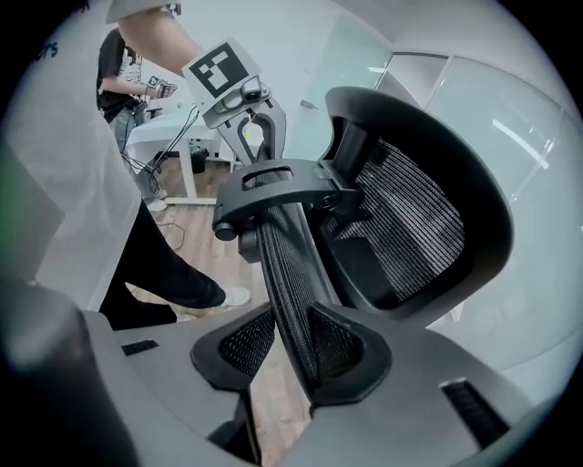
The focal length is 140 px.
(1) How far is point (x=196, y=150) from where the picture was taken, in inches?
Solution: 45.8
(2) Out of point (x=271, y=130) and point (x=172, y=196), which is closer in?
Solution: point (x=271, y=130)
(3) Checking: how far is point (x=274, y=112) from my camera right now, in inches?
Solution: 7.0
